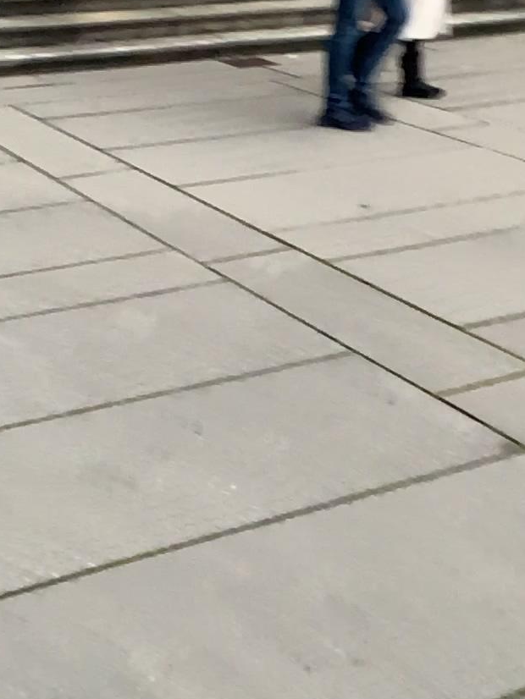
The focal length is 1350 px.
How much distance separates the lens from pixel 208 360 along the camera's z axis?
389 cm

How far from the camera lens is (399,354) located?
13.1 feet

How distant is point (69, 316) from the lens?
4167 millimetres

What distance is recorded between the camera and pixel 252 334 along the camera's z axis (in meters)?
4.08

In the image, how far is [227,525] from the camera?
303 cm

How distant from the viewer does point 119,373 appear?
3775 millimetres

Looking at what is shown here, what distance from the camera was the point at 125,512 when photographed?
3.06 metres

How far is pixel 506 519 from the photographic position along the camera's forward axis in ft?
10.1

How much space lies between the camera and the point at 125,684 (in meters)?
2.48
